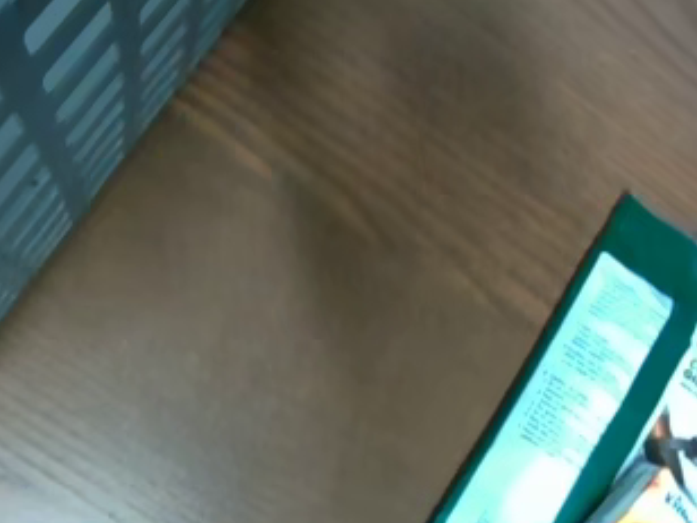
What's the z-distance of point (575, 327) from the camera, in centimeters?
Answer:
38.9 centimeters
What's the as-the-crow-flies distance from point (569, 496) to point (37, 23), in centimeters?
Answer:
32.2 centimeters
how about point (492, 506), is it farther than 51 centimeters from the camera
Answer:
nope
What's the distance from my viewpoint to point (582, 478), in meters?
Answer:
0.369 meters
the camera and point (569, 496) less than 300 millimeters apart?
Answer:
nope
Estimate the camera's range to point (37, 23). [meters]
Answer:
0.155 meters
